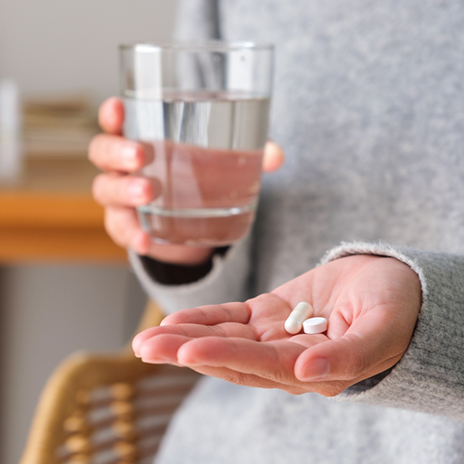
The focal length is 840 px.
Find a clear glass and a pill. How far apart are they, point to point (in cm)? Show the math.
Clear glass: pixel (200, 135), depth ≈ 47.4 cm
Pill: pixel (298, 317), depth ≈ 39.1 cm
Offset across the image ≈ 10.6 cm
Depth offset = 47.4 - 39.1 = 8.3 cm
Straight-line distance = sqrt(offset across the image^2 + depth offset^2) = sqrt(10.6^2 + 8.3^2) = 13.5 cm
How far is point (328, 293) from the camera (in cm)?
41.8
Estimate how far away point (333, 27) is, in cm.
60.6
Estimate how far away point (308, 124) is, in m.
0.627
